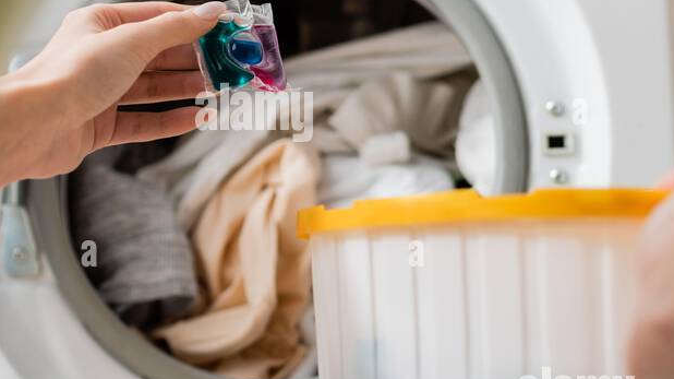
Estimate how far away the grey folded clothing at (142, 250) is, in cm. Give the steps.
Endpoints: (96, 153), (163, 325)
Real size ≈ 16.7 cm
Apparent size = √((163 - 96)² + (325 - 153)²) = 185 px
Focal length ≈ 1140 px
Depth = focal length × real size / apparent size = 1140 × 16.7 / 185 = 102.9 cm
